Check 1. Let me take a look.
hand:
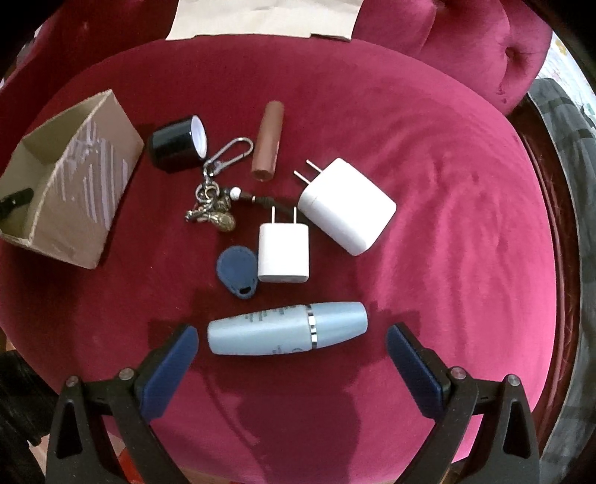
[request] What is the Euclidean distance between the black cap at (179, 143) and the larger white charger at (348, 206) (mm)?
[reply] 121
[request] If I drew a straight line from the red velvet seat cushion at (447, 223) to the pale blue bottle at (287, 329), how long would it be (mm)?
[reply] 163
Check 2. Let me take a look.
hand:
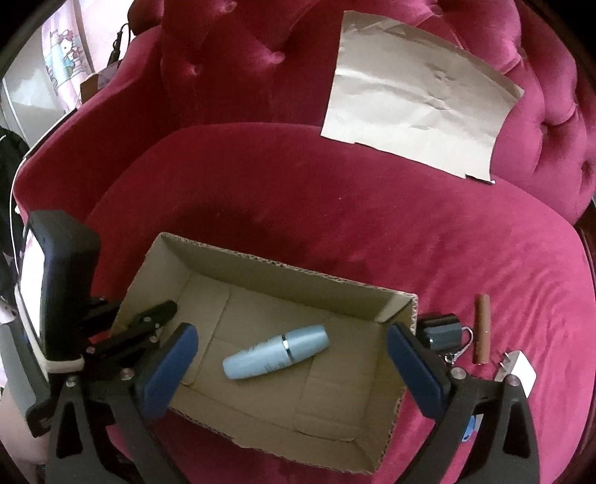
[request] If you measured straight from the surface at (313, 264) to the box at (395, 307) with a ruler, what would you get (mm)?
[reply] 97
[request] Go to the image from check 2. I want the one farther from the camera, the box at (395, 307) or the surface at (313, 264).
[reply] surface at (313, 264)
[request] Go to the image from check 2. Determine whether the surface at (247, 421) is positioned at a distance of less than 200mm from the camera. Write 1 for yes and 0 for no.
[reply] 1
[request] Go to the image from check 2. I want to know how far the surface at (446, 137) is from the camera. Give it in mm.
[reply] 286
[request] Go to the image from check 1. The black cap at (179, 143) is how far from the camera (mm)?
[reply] 130
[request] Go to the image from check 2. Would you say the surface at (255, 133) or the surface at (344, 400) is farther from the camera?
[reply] surface at (255, 133)
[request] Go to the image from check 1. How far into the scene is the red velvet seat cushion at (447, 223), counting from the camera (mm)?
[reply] 168
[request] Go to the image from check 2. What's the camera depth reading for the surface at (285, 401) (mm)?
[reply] 165
